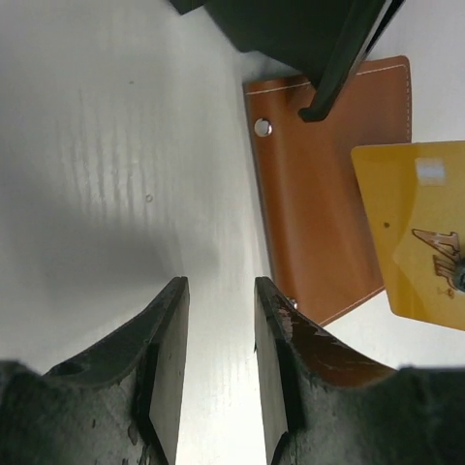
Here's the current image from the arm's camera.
1. Under 8cm from my fingertips to the wallet? Write 1 for yes and 0 for no.
1
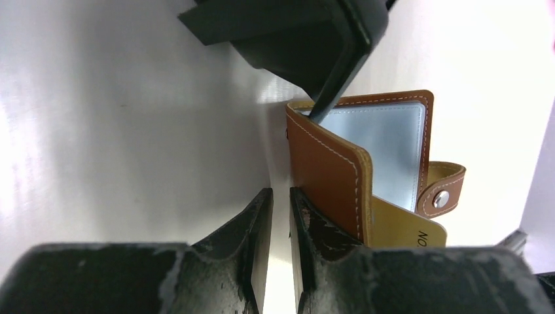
2. Under 4.7cm from my fingertips to the wallet? Write 1 for yes and 0 for no.
0
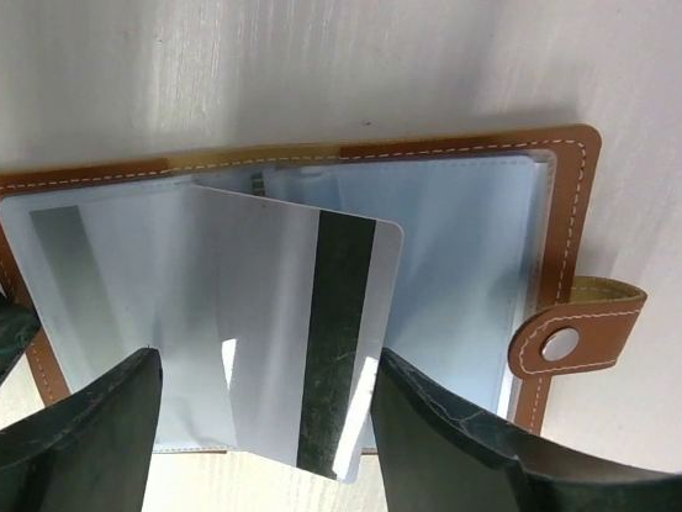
3. Under 13cm from my fingertips to the brown card holder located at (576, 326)? Write 1 for yes and 0 for no.
1
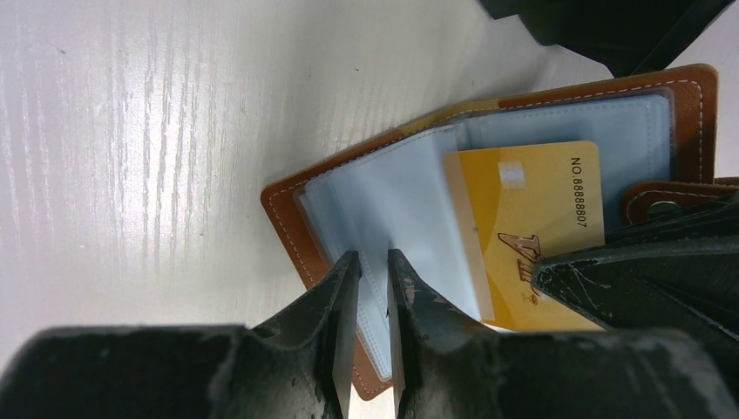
4. Under 20cm from my fingertips to the wallet? Write 1 for yes and 0 for no.
1
